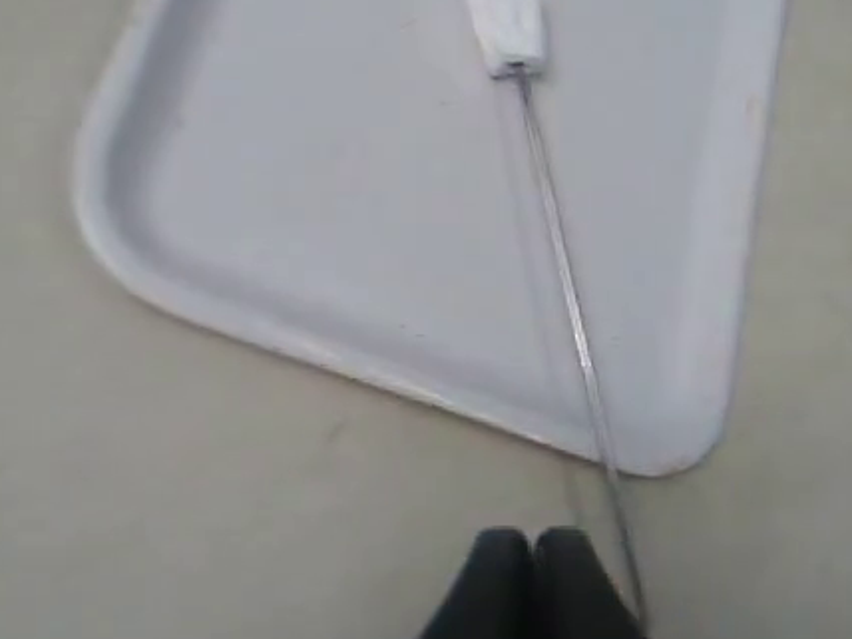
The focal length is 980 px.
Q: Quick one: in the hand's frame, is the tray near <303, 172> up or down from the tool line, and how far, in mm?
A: 23 up
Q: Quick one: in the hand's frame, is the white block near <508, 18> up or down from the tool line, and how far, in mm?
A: 58 up
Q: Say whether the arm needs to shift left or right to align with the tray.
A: left
